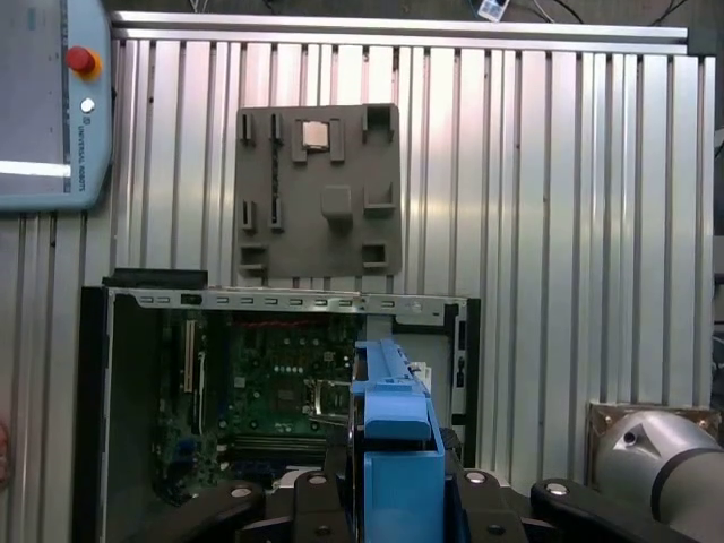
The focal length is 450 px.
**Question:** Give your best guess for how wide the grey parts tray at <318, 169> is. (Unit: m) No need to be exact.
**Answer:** 0.21 meters

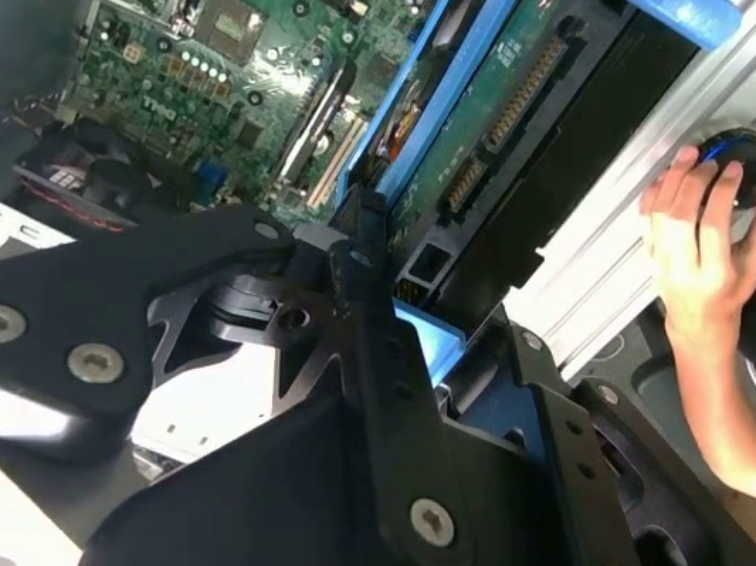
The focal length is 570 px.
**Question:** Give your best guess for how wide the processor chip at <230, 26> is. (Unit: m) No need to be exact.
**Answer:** 0.04 meters

